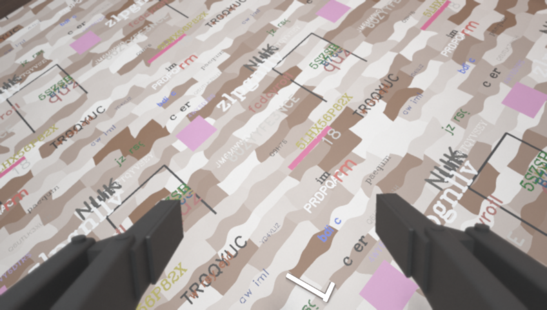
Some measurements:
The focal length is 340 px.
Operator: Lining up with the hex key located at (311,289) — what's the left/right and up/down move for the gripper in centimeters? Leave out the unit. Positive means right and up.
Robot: (+3.1, -11.7)
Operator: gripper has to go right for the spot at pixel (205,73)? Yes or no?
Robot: No.
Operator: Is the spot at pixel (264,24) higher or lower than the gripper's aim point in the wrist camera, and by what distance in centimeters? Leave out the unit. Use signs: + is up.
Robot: +14.8
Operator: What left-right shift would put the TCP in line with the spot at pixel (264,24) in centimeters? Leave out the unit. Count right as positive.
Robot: -1.7
